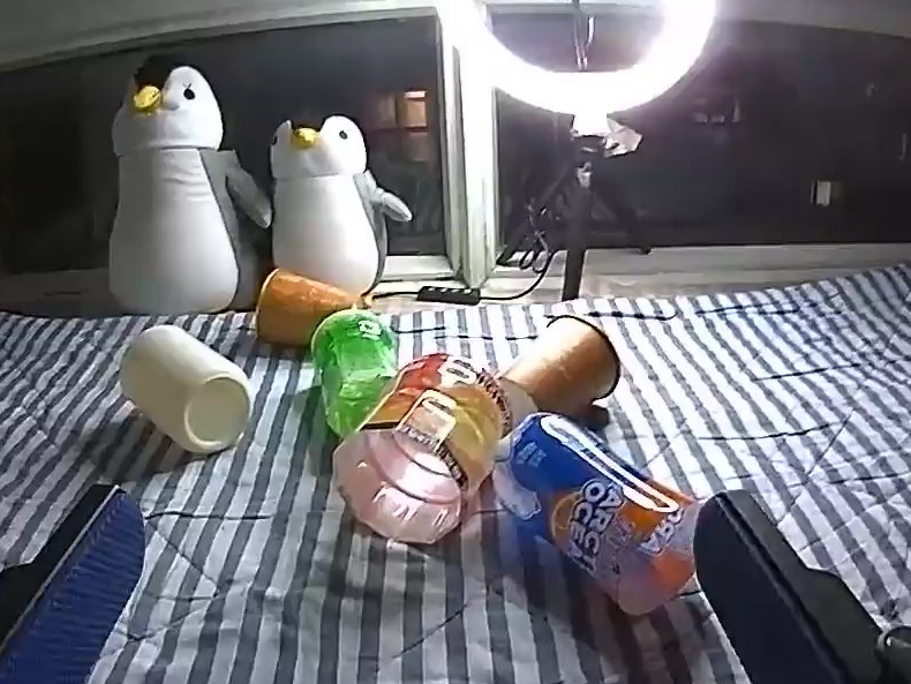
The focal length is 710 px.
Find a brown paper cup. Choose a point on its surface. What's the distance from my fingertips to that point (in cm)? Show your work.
Where the fingertips would meet: pixel (422, 488), depth ≈ 12.9 cm
Brown paper cup: pixel (570, 369), depth ≈ 50.0 cm
Forward = object depth - fingertip depth = 50.0 - 12.9 = 37.1 cm
Right of the fingertips ≈ 10.9 cm
Down from the fingertips ≈ 1.9 cm
Straight-line distance = √(forward² + right² + down²) = √(37.1² + 10.9² + 1.9²) = 38.7 cm
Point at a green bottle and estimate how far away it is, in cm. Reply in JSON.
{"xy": [352, 348], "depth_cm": 53.9}
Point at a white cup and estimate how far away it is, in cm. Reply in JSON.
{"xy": [179, 380], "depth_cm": 49.7}
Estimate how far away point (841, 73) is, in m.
0.785
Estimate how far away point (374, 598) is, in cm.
36.6
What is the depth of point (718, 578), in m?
0.104
